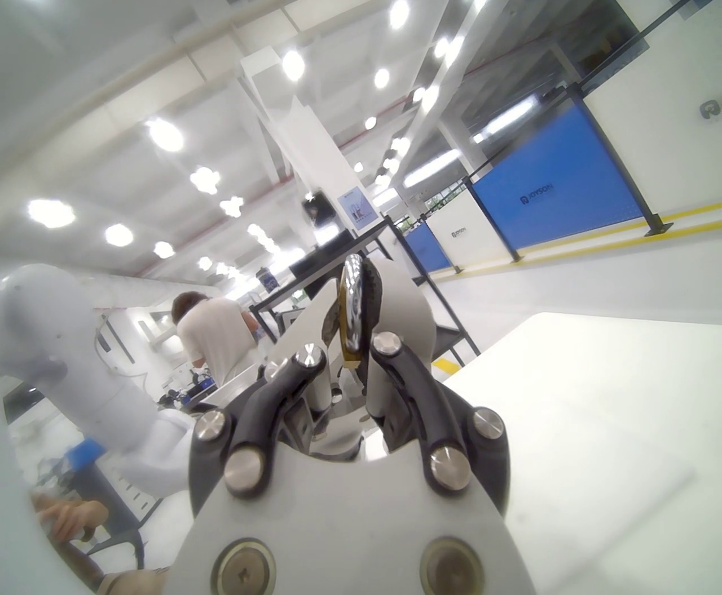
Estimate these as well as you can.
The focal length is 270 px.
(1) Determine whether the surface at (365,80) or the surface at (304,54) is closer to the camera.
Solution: The surface at (304,54)
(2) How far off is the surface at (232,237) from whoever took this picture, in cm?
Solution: 605 centimeters
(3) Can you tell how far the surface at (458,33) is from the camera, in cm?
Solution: 387 centimeters
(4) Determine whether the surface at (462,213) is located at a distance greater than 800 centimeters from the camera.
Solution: No
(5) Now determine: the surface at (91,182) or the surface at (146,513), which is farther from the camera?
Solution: The surface at (91,182)
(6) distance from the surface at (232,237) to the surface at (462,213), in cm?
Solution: 492 centimeters
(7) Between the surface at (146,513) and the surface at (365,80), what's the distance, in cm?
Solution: 620 centimeters
